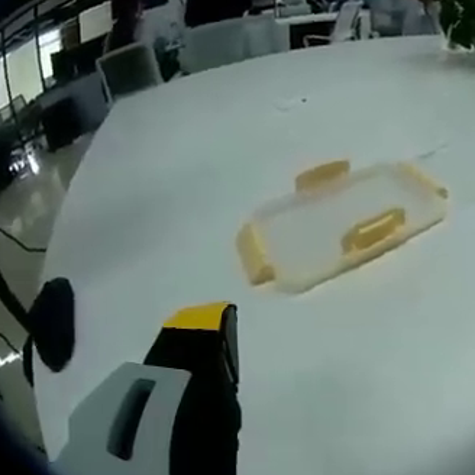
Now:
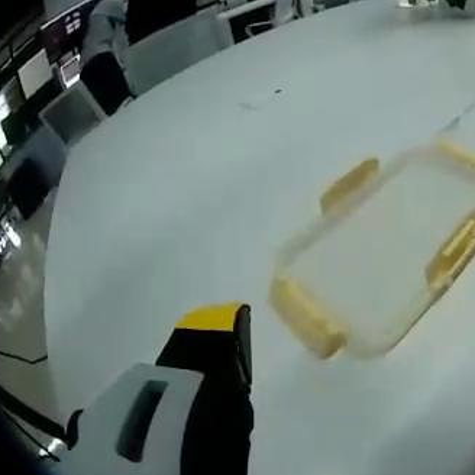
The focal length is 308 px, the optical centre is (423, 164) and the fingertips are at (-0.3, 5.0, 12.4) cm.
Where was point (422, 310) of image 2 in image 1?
[336, 272]
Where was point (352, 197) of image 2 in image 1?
[324, 187]
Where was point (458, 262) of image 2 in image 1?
[375, 245]
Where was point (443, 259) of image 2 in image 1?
[359, 236]
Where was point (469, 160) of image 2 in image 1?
[423, 180]
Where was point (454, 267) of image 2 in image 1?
[370, 247]
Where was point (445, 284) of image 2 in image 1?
[361, 260]
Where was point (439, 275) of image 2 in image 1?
[354, 249]
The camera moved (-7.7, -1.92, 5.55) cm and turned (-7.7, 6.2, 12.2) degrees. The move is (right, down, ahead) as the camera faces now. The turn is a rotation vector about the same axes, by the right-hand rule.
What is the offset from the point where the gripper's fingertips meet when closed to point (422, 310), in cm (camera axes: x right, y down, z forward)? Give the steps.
Same point in image 1: (336, 272)
Lens distortion: noticeable, but triangulation still works here
With the camera's turn undone = (336, 272) rotated by (7.7, -6.2, -12.2) degrees = (324, 249)
Shift in x = 324 - 422 = -98 px
Pixels from centre = 324 - 423 = -99 px
Depth = (focal length * move right - pixels from centre * move ahead) / shift = (308 * (-7.7) - (-99) * 5.55) / (-98) = (-2371.6 - (-549.45)) / (-98) = -1822.15 / (-98) = 18.6 cm
Right of the camera ~ -0.1 cm
Down from the camera ~ 9.6 cm
Offset = (right, down, depth) - fingertips = (-0.1, 9.6, 18.6) - (-0.3, 5.0, 12.4) = (0.2, 4.6, 6.2) cm
Between the fingers? no
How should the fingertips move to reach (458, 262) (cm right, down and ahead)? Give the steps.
Same point in image 1: (375, 245)
Lens distortion: small
With the camera's turn undone = (375, 245) rotated by (7.7, -6.2, -12.2) degrees = (356, 215)
Shift in x = 356 - 458 = -102 px
Pixels from centre = 356 - 423 = -67 px
Depth = (focal length * move right - pixels from centre * move ahead) / shift = (308 * (-7.7) - (-67) * 5.55) / (-102) = (-2371.6 - (-371.85)) / (-102) = -1999.75 / (-102) = 19.6 cm
Right of the camera ~ 2.3 cm
Down from the camera ~ 6.5 cm
Offset = (right, down, depth) - fingertips = (2.3, 6.5, 19.6) - (-0.3, 5.0, 12.4) = (2.6, 1.5, 7.2) cm
Between the fingers? no
